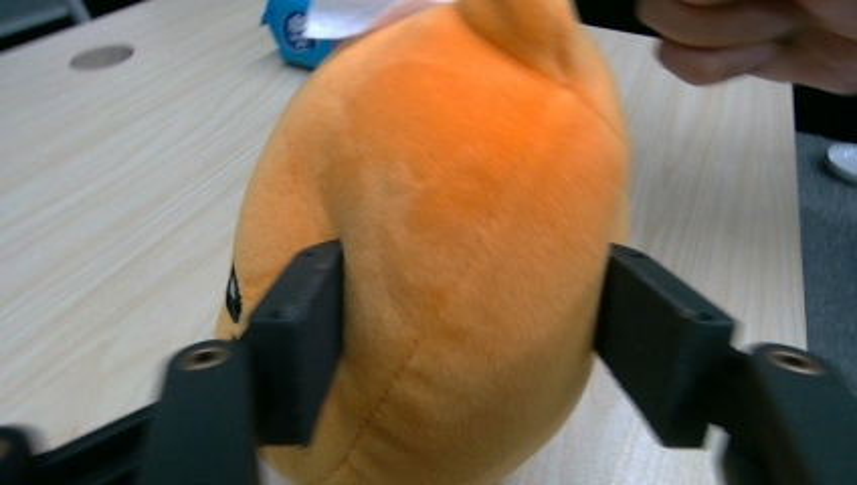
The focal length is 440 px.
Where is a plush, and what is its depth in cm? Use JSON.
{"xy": [445, 160], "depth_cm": 7.7}
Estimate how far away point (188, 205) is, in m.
0.24
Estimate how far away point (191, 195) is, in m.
0.25
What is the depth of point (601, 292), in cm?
8.8
